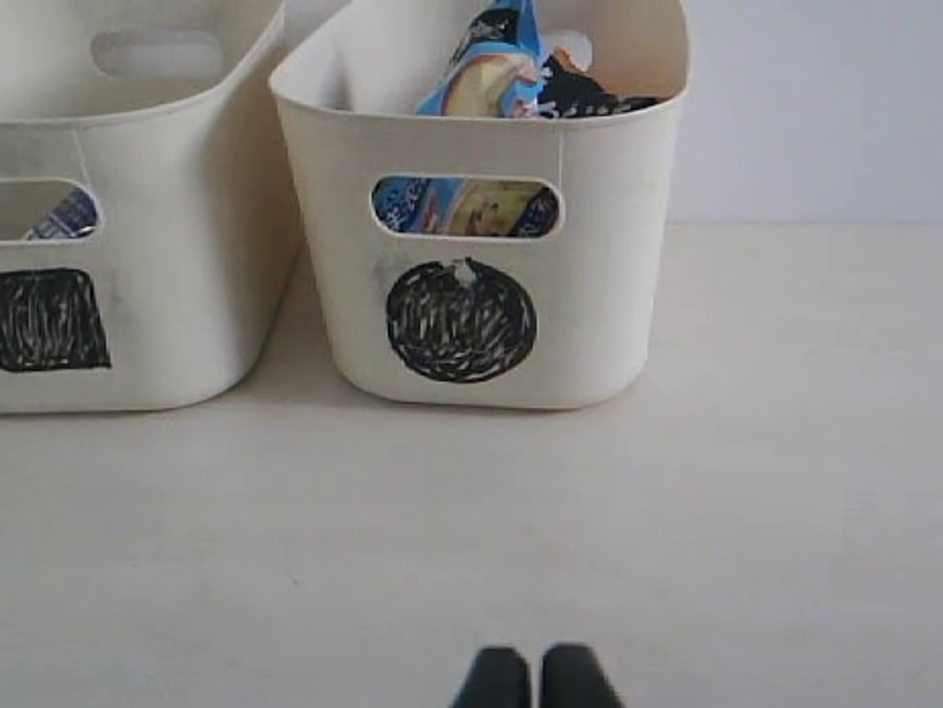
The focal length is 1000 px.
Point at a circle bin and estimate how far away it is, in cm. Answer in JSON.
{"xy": [570, 290], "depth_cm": 43.7}
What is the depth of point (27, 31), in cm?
58.0
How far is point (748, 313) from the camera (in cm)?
55.8
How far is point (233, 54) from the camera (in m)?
0.602
